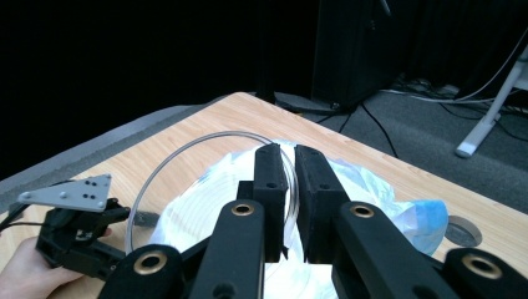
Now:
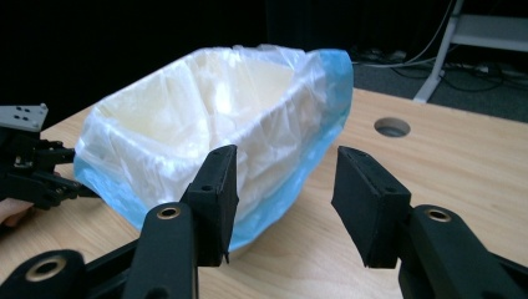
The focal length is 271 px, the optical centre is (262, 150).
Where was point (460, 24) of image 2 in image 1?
[525, 70]
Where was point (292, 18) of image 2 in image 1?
[342, 45]
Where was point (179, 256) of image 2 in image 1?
on the gripper
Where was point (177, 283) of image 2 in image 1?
on the gripper
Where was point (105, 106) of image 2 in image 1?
[172, 209]
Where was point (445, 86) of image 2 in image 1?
[499, 131]
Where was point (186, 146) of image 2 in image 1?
hidden
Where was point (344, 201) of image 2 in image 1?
on the gripper
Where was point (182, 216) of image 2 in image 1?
on the gripper
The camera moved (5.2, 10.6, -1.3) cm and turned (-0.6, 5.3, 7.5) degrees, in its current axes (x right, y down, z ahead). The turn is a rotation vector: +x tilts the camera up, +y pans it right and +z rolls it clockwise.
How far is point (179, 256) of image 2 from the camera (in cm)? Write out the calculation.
Same point in image 1: it moves with the camera, so can't triangulate
Estimated depth ≈ 5.5 cm
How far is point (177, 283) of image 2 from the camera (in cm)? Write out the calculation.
Same point in image 1: it moves with the camera, so can't triangulate
Estimated depth ≈ 4.9 cm
